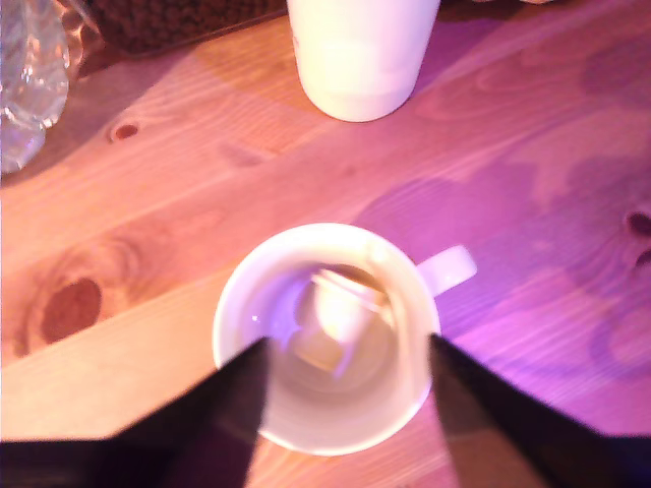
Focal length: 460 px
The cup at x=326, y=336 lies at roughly 9.1 inches from the camera.
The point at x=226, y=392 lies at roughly 3.9 inches from the camera.
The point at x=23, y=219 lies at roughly 10.2 inches from the camera.
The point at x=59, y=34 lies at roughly 10.0 inches from the camera.
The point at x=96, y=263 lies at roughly 10.0 inches from the camera.
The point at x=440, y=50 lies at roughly 10.6 inches from the camera.
